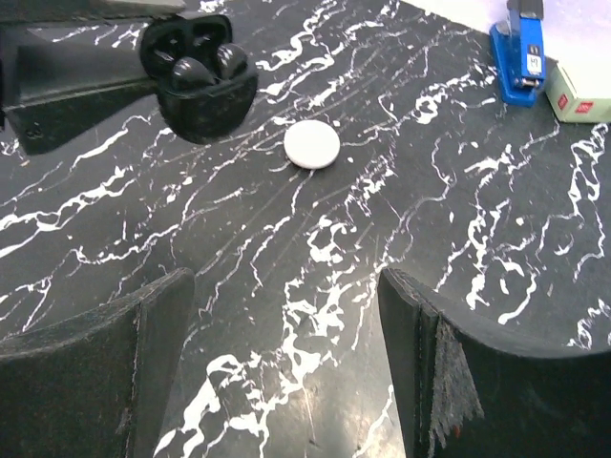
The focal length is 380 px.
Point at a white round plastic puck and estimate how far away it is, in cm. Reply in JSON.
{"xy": [310, 140], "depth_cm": 33.3}
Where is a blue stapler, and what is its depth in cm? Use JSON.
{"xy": [516, 37], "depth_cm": 40.3}
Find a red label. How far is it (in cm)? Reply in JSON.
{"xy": [584, 107], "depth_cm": 36.8}
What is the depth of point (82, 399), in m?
0.071
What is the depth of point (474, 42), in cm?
45.7
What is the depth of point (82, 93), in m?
0.149
